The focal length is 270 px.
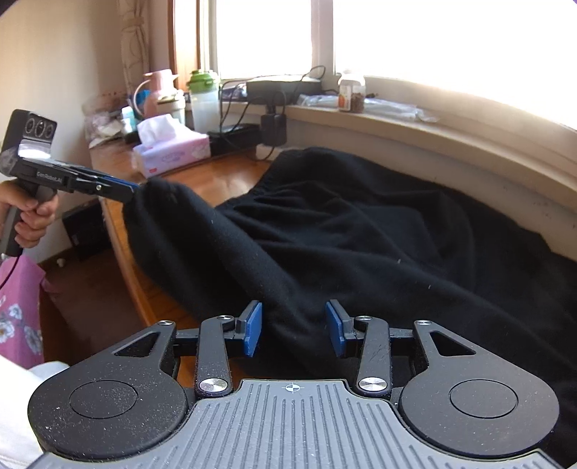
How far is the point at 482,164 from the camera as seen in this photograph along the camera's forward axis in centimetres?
30.1

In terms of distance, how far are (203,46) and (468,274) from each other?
1232 millimetres

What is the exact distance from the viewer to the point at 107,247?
5.162 feet

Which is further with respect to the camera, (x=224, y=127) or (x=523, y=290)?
(x=224, y=127)

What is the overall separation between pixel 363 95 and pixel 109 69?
1640 mm

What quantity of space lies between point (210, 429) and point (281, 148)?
1.782ft

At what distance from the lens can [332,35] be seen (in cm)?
51.8

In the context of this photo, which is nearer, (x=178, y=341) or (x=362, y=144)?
(x=178, y=341)

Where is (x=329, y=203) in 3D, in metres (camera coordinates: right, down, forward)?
(0.048, -0.037, 0.317)

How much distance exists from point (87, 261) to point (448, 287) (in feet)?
6.568

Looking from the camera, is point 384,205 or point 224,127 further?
point 224,127

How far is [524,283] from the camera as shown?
203 millimetres

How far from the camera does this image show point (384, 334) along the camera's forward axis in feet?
0.272

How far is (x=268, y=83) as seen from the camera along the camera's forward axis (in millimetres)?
531

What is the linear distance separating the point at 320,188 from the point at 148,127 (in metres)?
0.413

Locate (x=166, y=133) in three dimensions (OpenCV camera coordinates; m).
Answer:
(-0.265, -0.220, 0.515)

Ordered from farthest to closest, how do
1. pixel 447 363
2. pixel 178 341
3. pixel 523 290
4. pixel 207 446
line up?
1. pixel 523 290
2. pixel 178 341
3. pixel 447 363
4. pixel 207 446

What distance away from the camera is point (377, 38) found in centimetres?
46.2

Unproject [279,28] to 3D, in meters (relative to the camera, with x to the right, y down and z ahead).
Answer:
(-0.033, -0.628, 0.650)

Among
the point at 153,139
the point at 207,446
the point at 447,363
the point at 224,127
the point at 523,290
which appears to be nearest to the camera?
the point at 207,446

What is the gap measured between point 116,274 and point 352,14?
1.676 m

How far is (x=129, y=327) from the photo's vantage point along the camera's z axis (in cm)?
105.9

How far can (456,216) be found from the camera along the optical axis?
28.8 cm
